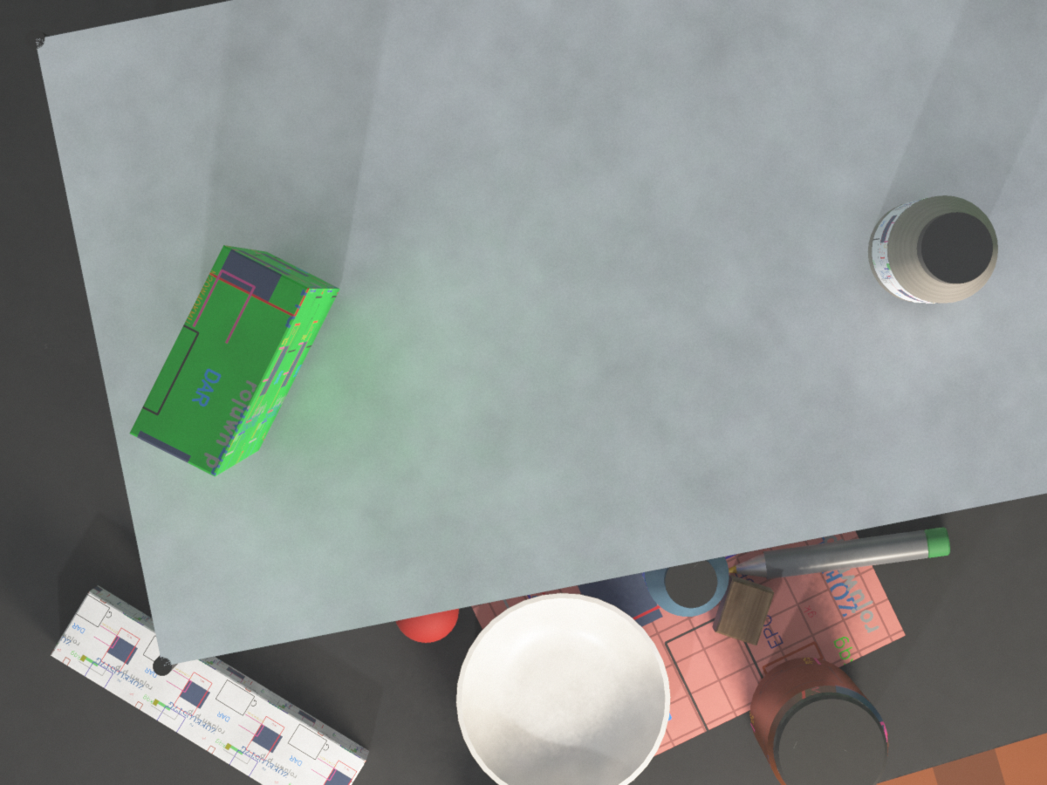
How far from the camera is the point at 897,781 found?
2.495m

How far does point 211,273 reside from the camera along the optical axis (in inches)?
42.41

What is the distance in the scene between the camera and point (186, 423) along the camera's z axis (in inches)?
42.50

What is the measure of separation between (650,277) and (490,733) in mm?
506

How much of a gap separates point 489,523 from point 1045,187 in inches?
11.72

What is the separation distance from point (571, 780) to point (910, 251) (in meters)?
0.612

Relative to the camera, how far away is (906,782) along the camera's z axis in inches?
98.25

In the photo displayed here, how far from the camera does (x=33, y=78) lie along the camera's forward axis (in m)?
1.683

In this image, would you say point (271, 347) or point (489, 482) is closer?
point (271, 347)

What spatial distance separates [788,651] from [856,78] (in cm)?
53.6

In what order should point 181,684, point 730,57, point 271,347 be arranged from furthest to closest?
point 181,684, point 730,57, point 271,347

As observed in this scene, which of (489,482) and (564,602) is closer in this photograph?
(489,482)

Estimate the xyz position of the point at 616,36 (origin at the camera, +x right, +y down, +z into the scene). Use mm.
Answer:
(42, -163, 1254)

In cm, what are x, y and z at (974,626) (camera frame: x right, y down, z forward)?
(27.8, 14.5, 169.6)

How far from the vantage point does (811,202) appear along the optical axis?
125.7cm

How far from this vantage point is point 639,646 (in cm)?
167.6

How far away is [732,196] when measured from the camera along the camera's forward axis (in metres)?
1.257
